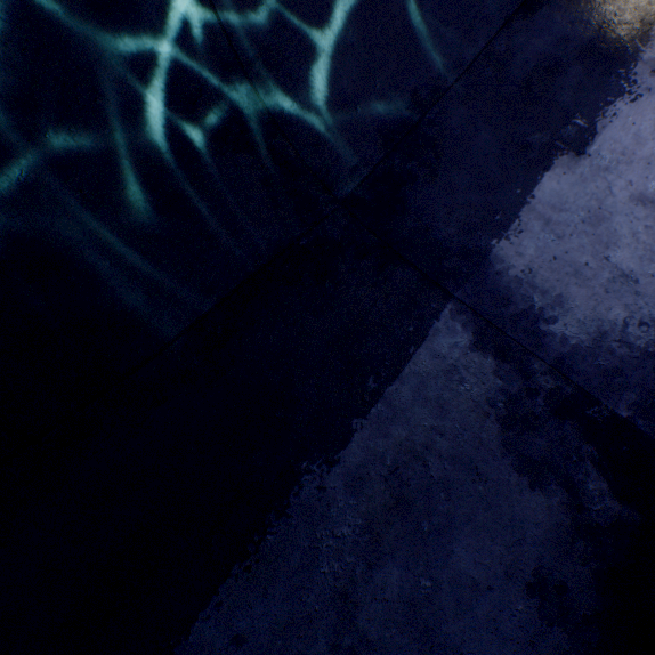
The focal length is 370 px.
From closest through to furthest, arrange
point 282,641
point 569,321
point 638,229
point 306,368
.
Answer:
point 282,641
point 306,368
point 569,321
point 638,229

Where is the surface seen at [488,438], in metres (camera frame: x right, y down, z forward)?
(0.85, 0.59, 1.95)

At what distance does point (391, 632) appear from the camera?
57.4 inches

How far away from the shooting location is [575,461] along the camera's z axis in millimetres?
1981

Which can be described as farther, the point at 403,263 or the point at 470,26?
the point at 470,26

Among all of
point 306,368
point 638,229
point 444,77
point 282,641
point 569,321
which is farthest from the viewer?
point 444,77

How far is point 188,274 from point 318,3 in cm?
200

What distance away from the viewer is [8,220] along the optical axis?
1521mm

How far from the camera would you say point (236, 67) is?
2.17m

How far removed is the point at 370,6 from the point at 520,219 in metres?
1.81

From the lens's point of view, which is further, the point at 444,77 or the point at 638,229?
the point at 444,77

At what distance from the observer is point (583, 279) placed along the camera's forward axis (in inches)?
95.3

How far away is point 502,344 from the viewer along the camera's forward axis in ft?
7.41

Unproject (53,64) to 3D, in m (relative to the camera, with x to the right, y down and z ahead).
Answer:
(-1.23, -1.18, 1.60)

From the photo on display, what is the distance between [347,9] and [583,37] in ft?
6.18

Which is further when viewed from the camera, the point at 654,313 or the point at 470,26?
the point at 470,26

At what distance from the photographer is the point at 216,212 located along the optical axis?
6.67ft

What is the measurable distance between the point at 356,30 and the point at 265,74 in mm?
786

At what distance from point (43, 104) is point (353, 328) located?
1795 millimetres

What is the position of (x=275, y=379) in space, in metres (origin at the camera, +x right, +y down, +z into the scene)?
(-0.27, 0.26, 1.85)

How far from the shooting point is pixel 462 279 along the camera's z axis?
2395mm

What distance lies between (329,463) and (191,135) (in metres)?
1.89

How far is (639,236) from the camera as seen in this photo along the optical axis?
2.52m
